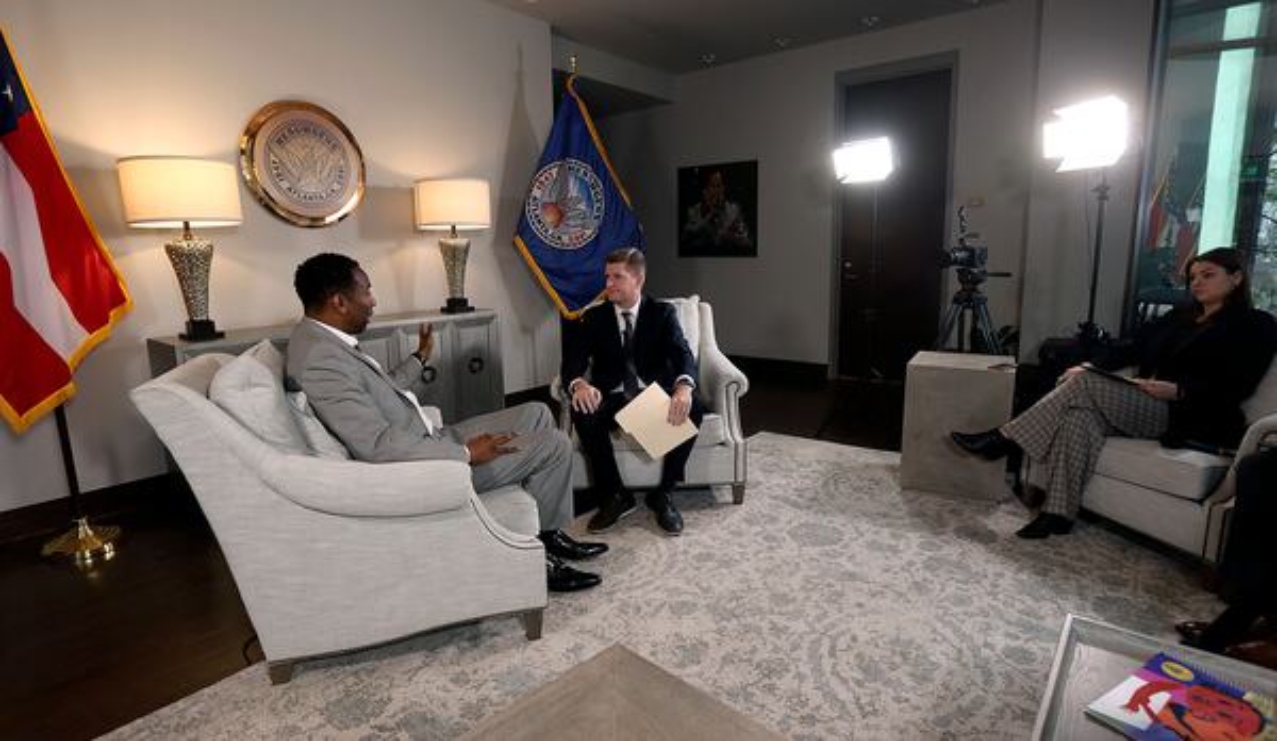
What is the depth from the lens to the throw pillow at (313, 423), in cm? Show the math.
Edges: (286, 393), (336, 459)
Real span across the line of sight: about 21.0 cm
Span in the image = sqrt((336 - 286)^2 + (459 - 393)^2) = 83 px
Focal length: about 670 px
Depth = focal length * real span / span in the image = 670 * 21.0 / 83 = 169.5 cm
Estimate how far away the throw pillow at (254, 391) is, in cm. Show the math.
Edges: (261, 341), (303, 455)
Real span across the line of sight: about 28.8 cm
Span in the image = sqrt((303 - 261)^2 + (455 - 341)^2) = 121 px
Depth = focal length * real span / span in the image = 670 * 28.8 / 121 = 159.5 cm
